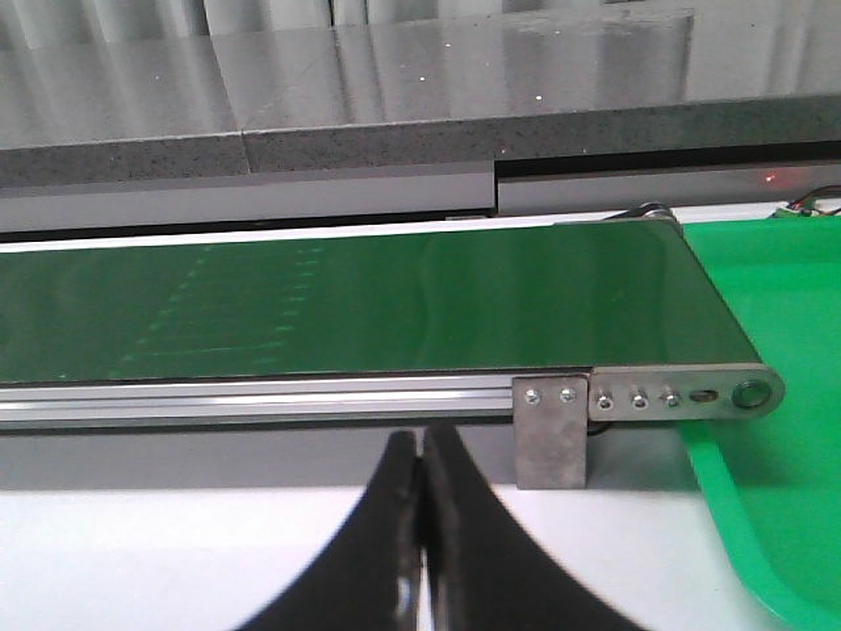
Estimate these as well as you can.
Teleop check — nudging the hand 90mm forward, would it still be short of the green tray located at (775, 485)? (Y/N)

Y

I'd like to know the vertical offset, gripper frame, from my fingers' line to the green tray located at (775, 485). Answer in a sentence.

From the hand camera's perspective, the green tray located at (775, 485) is offset from the gripper centerline by 113mm down.

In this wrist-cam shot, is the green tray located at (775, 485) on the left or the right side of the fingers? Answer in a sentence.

To center on the green tray located at (775, 485), the arm must translate right.

